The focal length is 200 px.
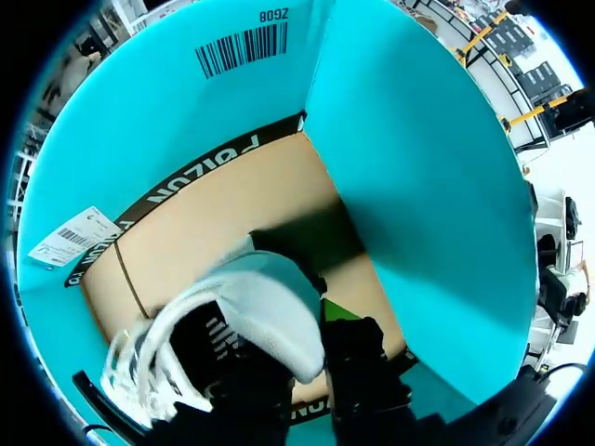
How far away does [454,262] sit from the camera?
0.073 metres

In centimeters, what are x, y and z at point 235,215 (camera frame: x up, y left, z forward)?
(1.2, 6.8, 16.5)

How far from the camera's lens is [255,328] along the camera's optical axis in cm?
6.7

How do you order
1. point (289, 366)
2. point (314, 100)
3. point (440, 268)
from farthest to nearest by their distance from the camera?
point (314, 100)
point (440, 268)
point (289, 366)

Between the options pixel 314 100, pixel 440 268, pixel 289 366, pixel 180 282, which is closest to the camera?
pixel 289 366

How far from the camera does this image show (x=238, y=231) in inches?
6.51

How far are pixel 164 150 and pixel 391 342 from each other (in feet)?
0.886

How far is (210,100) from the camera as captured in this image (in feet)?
0.257

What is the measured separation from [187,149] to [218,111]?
0.121 ft

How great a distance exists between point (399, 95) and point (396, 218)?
70 mm

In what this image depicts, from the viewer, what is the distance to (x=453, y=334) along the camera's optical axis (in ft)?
0.291

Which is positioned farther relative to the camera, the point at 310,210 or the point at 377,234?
the point at 310,210

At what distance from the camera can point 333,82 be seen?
8.7 centimetres

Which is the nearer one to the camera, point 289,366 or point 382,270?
point 289,366

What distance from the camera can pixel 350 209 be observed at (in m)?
0.167

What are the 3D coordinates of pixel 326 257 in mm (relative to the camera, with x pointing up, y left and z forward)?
(-26, -14, 174)

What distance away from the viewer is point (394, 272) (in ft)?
0.466

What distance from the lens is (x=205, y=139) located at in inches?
4.34

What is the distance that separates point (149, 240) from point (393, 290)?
0.246 meters

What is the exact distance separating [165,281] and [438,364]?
0.278 metres

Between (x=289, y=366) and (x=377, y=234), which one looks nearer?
(x=289, y=366)

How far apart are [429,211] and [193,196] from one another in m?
0.187

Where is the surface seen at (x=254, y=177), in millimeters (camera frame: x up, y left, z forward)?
(46, 52, 168)
